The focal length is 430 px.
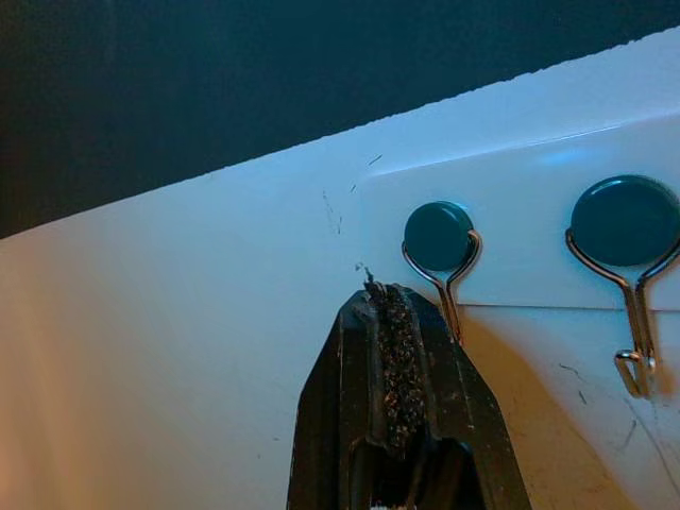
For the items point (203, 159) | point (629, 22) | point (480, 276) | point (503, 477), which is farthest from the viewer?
point (203, 159)

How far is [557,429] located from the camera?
0.339 ft

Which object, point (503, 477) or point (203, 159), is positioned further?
point (203, 159)

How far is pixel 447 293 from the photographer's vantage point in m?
0.112

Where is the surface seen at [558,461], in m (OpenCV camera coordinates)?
(0.053, 0.051, 0.104)

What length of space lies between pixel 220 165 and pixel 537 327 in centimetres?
12.1

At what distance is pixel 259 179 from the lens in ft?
0.496

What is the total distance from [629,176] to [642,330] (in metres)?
0.032

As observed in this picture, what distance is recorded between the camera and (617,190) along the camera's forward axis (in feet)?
0.283

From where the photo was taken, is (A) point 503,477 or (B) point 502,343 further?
(B) point 502,343

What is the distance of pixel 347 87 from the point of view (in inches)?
4.90

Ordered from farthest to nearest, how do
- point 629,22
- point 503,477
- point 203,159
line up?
point 203,159
point 629,22
point 503,477

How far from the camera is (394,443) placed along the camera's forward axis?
67mm

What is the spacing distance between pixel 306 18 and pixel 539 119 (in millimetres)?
77

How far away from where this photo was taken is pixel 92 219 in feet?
0.760

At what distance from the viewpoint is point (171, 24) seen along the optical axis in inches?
6.79

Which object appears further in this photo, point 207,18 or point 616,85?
point 207,18

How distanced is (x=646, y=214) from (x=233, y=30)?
0.451ft

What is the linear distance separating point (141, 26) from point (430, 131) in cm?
14.7

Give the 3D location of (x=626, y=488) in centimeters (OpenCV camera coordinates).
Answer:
(6.4, 5.3, 9.6)

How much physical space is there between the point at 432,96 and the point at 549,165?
0.111 feet

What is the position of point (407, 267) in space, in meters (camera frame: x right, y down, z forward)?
(0.018, 0.005, 0.118)

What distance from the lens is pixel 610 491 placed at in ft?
0.322
